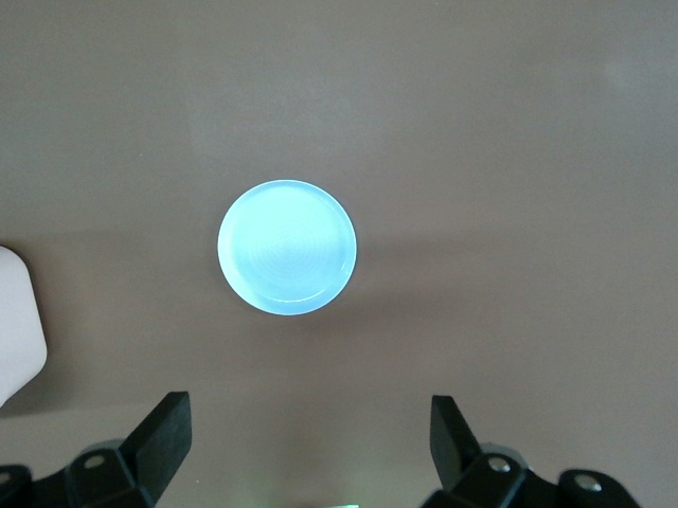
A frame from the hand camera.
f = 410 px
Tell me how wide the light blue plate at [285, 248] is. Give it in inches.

7.3 inches

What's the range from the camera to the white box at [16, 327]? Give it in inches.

20.0 inches

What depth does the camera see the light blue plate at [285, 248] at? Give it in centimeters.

56.3 centimeters

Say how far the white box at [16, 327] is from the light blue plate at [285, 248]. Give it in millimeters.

349 millimeters

